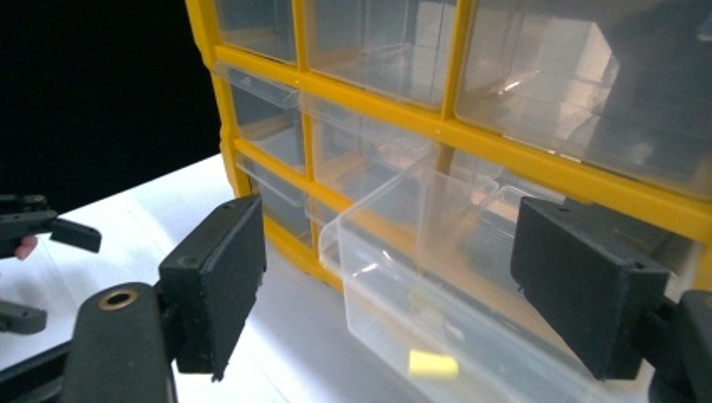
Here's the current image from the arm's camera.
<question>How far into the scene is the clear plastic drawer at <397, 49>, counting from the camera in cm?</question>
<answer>21</answer>
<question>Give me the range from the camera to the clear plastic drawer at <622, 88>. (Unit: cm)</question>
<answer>14</answer>
